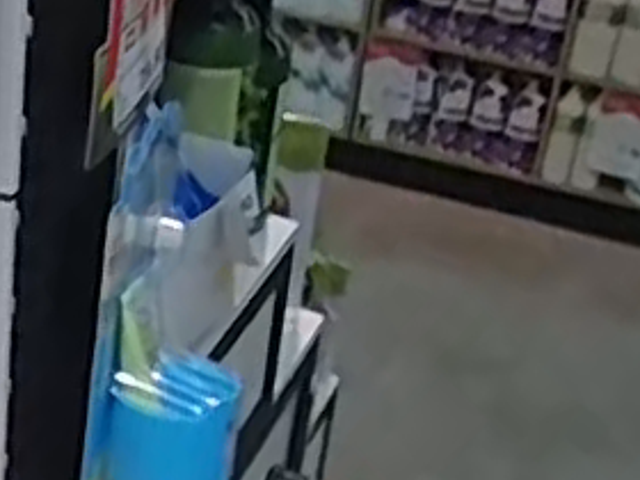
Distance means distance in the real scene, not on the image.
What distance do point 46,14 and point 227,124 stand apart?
380 mm

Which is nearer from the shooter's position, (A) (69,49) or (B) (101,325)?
(A) (69,49)

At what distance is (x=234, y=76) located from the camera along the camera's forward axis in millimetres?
968

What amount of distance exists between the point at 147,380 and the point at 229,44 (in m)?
0.354

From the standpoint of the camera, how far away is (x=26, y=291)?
26.88 inches

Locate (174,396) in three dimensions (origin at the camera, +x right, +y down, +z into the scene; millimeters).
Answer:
(-79, 85, 728)

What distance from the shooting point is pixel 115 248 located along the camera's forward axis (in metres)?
0.700

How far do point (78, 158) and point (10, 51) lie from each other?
0.060 meters

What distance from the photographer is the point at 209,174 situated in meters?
1.002

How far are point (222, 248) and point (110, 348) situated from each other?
196 mm

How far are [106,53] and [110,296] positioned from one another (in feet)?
0.468

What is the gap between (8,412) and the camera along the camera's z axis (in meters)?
0.719

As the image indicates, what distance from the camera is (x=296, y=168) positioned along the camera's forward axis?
4.466ft

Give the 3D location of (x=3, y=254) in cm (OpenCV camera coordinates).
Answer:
(-16.0, 0.7, 67.3)

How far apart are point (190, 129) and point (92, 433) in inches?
12.84

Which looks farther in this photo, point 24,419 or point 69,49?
point 24,419

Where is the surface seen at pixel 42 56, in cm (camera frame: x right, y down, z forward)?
(-13.0, -8.6, 62.6)

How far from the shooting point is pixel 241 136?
101.2cm

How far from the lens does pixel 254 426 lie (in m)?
1.284

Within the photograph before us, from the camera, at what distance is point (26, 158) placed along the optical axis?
2.132ft
